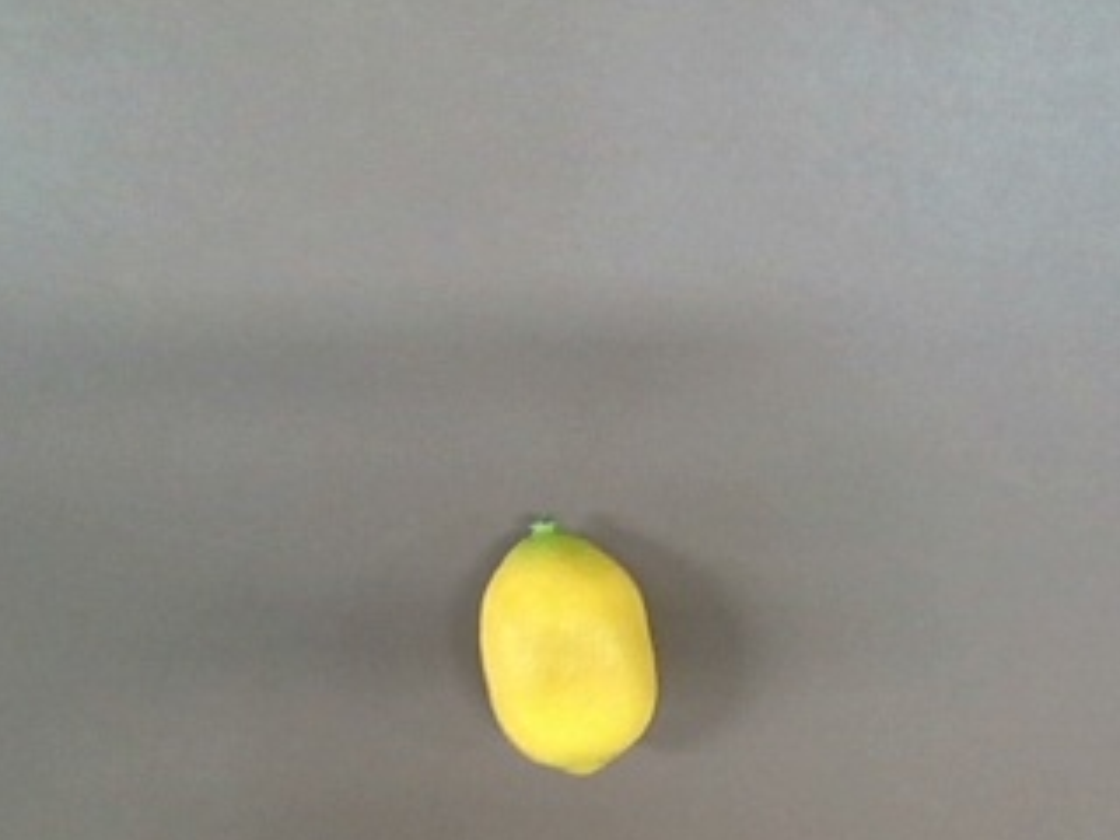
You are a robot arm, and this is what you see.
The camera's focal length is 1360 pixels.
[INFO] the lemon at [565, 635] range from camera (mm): 464
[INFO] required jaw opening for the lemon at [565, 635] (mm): 57
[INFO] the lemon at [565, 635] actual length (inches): 3.5
